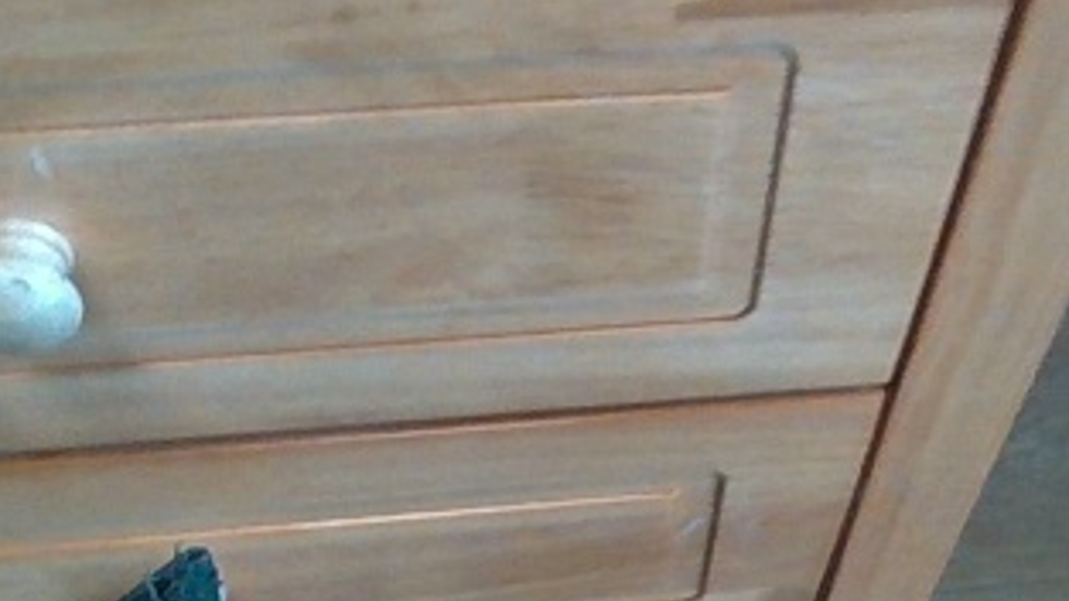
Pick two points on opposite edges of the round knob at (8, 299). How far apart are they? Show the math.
Physical size ≈ 2.4 cm
Edge pixels: (8, 220), (8, 350)
Size in the image = 350 - 220 = 130 px
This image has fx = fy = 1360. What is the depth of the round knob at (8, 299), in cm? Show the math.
Distance = focal length × physical size / size in the image = 1360 × 2.4 / 130 = 25.1 cm
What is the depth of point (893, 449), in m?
0.367
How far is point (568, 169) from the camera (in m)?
0.263
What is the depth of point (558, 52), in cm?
24.0
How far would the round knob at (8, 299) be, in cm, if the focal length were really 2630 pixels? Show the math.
Distance = focal length × physical size / size in the image = 2630 × 2.4 / 130 = 48.6 cm
